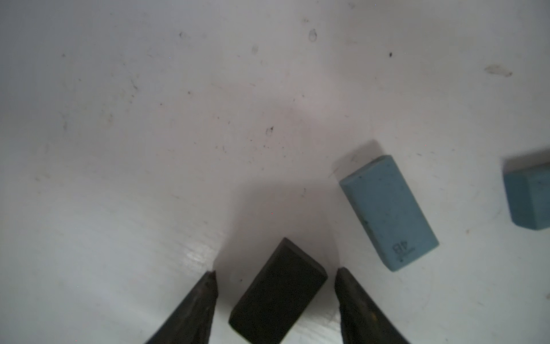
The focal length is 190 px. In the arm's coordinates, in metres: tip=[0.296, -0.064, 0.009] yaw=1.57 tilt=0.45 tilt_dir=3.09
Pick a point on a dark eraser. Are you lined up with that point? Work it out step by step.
Dark eraser: pixel (289, 281)
Where the gripper would land: (274, 277)
Gap right in the picture: about 0.007 m
Gap up in the picture: about 0.001 m
Picture right, in the arm's axes = (cos(yaw), sin(yaw)) = (cos(1.57), sin(1.57)) = (0.001, 1.000)
Picture up, in the arm's axes = (-sin(yaw), cos(yaw)) = (-1.000, 0.001)
Move = gap right * picture right + gap up * picture up = 0.007 * (0.001, 1.000) + 0.001 * (-1.000, 0.001) = (-0.001, 0.007) m
Target = tip + move = (0.296, -0.064) + (-0.001, 0.007) = (0.295, -0.057) m
Distance to move = sqrt((-0.001)^2 + 0.007^2) = 0.007 m
Lined up (within 0.02 m)? 0.007 < 0.02, so yes
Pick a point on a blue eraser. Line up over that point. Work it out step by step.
Blue eraser: pixel (375, 188)
Where the gripper would land: (274, 277)
Gap right in the picture: about 0.045 m
Gap up in the picture: about 0.042 m
Picture right, in the arm's axes = (cos(yaw), sin(yaw)) = (cos(1.57), sin(1.57)) = (0.001, 1.000)
Picture up, in the arm's axes = (-sin(yaw), cos(yaw)) = (-1.000, 0.001)
Move = gap right * picture right + gap up * picture up = 0.045 * (0.001, 1.000) + 0.042 * (-1.000, 0.001) = (-0.042, 0.045) m
Target = tip + move = (0.296, -0.064) + (-0.042, 0.045) = (0.254, -0.019) m
Distance to move = sqrt((-0.042)^2 + 0.045^2) = 0.062 m
Lined up before moving (within 0.02 m)? 0.062 >= 0.02, so no
